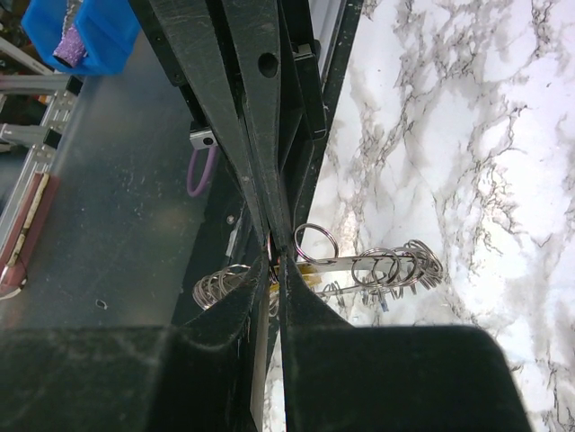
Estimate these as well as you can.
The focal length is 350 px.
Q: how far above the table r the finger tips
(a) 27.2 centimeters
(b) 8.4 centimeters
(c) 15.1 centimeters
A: (a)
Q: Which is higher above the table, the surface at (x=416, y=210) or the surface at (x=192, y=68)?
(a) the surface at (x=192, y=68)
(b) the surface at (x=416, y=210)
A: (a)
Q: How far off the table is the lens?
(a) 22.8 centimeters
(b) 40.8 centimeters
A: (b)
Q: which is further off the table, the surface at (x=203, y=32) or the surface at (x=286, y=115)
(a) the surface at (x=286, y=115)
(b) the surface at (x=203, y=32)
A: (b)
